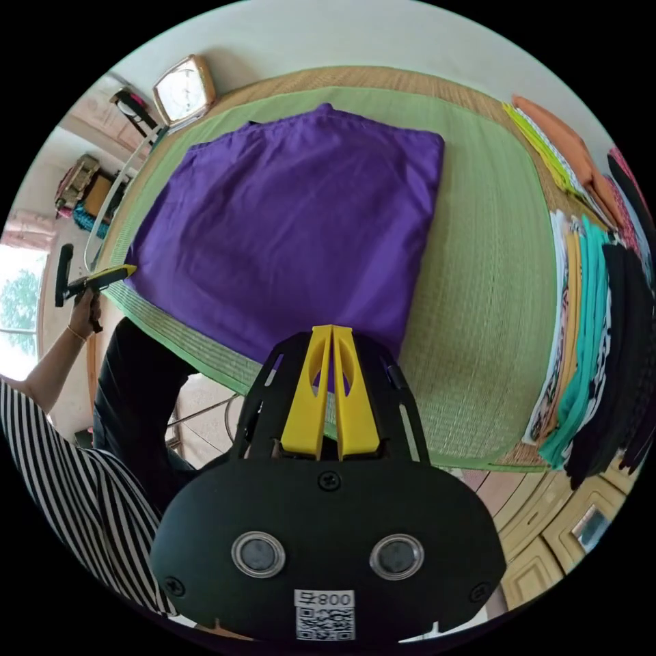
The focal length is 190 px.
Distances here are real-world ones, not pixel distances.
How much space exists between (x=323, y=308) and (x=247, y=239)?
0.138 m

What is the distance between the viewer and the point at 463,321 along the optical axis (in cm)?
17.6

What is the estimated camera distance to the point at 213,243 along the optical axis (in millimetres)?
217

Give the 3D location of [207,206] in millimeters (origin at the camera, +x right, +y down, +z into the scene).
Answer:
(-187, -194, 218)

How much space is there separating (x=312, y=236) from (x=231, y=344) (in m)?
0.154

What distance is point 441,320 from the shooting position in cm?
18.0

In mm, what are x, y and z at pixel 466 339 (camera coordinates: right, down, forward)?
(146, 6, 174)

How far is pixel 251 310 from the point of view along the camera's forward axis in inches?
8.01

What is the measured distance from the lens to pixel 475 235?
17.5 centimetres

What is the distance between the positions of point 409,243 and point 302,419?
7.36 inches

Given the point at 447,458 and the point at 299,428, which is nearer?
the point at 299,428

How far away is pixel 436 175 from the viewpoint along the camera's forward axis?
0.566 feet

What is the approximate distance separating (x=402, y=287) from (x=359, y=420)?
13.9cm

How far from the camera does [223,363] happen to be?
22.3 centimetres

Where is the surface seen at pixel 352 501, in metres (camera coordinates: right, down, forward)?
(0.006, 0.045, 0.039)

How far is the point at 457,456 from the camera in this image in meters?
0.166

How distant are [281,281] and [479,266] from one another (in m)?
0.230

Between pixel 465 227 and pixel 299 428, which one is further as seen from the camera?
pixel 465 227

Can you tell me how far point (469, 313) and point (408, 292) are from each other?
0.264 feet

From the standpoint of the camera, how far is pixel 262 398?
74 millimetres

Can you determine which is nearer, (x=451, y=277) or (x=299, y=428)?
(x=299, y=428)
